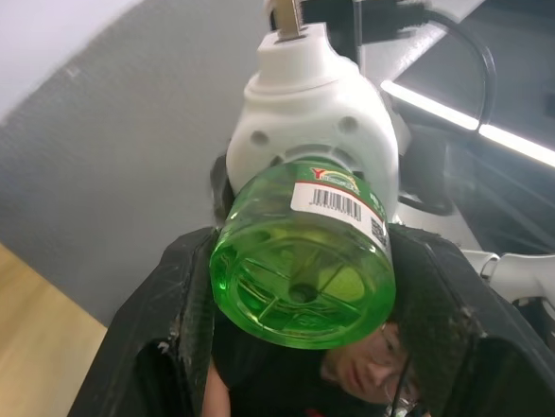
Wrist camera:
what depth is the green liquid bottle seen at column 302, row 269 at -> 8.4 centimetres.
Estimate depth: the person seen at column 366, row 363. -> 71.5 centimetres.
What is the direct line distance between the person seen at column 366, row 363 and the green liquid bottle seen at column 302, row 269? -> 71.1 centimetres.
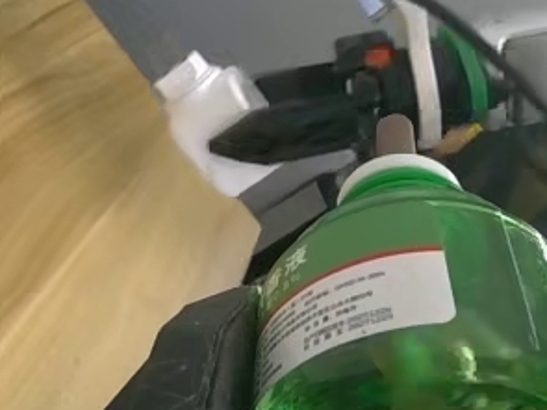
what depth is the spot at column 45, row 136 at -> 40.5 centimetres.
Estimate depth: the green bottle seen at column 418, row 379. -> 7.0 centimetres.
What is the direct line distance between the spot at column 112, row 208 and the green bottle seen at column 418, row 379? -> 36.1 centimetres.
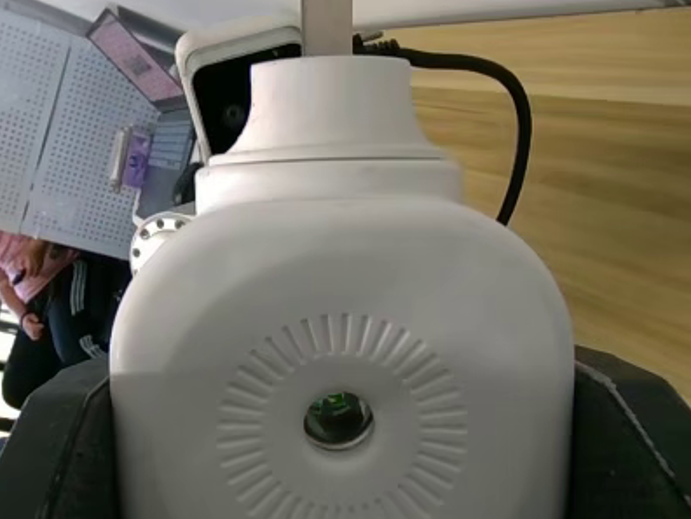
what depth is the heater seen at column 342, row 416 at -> 8.4 centimetres.
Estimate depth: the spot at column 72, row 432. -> 7.1 centimetres.
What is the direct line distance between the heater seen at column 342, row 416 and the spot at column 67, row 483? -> 3.4 centimetres.
